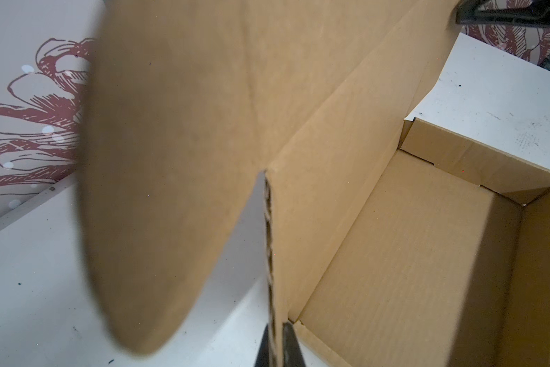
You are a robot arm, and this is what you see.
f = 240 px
Does moving the side flap there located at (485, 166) to the image centre require decreasing its x-coordinate?
(A) yes
(B) no
Answer:
(A)
Measuring x from the photo's centre, increasing to the right, is the side flap there's horizontal error positive or negative?
(A) negative
(B) positive
Answer:
(B)
Pushing it toward the image centre, which direction does the plain brown cardboard box located at (459, 336) go: right or left?
(A) left
(B) right
Answer:
(A)
